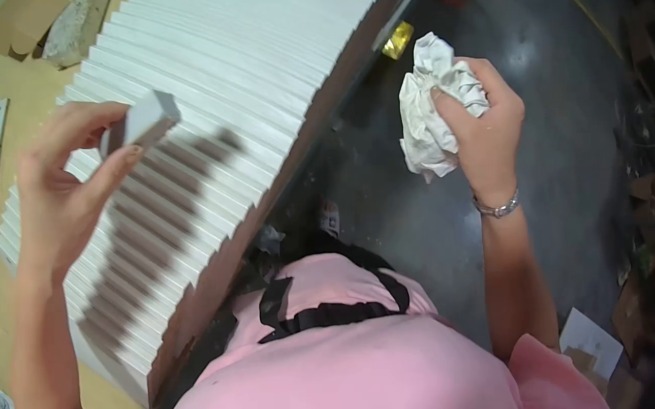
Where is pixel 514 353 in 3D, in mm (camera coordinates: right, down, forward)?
(190, 138, 242)

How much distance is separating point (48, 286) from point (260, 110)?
0.769 ft

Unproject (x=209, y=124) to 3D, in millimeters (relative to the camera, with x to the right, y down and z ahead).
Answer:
(-110, -78, 277)

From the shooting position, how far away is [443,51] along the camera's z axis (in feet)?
0.71

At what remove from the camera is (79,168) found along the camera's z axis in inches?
6.29

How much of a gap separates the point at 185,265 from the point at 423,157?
0.25 metres

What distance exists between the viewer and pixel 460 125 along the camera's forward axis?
229 mm

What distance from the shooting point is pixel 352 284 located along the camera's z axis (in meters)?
0.38

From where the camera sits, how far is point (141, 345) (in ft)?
0.83

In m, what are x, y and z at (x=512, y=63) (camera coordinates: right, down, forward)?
(1.244, -0.948, 1.650)

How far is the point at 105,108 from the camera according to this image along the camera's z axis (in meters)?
0.16

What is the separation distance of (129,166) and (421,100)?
240 millimetres

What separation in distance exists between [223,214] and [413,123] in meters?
0.19

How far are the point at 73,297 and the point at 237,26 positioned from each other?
34.4cm

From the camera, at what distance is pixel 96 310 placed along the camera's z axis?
253 millimetres

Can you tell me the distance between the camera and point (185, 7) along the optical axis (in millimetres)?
279

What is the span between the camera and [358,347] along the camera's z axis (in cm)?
23.2

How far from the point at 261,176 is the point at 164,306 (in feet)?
0.52
